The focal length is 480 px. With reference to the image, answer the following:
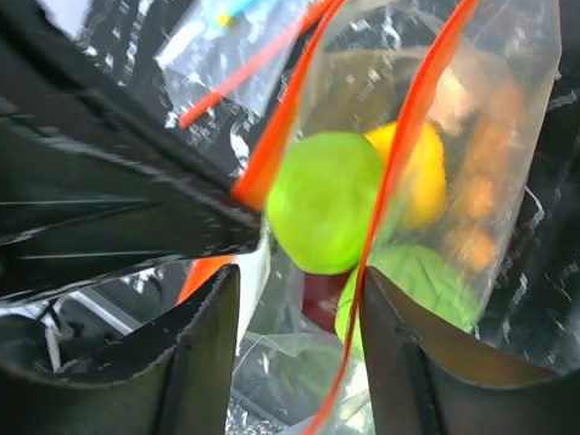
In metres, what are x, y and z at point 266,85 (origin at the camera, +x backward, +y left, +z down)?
(-0.445, 0.022, -0.123)

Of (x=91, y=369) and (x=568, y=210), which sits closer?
(x=91, y=369)

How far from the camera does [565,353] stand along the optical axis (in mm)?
293

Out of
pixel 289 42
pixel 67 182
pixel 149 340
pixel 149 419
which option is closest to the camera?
pixel 149 419

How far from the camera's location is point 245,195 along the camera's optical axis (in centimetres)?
14.6

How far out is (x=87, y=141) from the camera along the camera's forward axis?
0.111 metres

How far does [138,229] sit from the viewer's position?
0.136 meters

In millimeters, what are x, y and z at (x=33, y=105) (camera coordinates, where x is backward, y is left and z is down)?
(-102, 55, -24)

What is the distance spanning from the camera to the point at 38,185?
0.394 feet

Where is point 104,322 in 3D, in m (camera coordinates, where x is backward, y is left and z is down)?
(-0.510, 0.197, 0.111)

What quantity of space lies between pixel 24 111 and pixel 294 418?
1.146 feet

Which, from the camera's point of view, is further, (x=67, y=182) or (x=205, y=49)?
(x=205, y=49)

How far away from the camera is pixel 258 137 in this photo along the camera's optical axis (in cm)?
44.3

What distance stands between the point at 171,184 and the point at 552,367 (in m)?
0.280

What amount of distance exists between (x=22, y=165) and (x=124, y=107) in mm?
29

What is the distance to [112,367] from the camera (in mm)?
74

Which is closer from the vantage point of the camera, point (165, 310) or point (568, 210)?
point (568, 210)

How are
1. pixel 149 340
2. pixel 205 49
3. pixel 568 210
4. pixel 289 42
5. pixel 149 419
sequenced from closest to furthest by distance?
pixel 149 419, pixel 149 340, pixel 568 210, pixel 289 42, pixel 205 49

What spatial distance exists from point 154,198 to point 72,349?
1.262 feet

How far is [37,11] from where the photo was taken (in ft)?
0.377

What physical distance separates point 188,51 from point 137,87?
0.081 meters

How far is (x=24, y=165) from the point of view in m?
0.115

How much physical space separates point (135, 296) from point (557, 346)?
390 millimetres
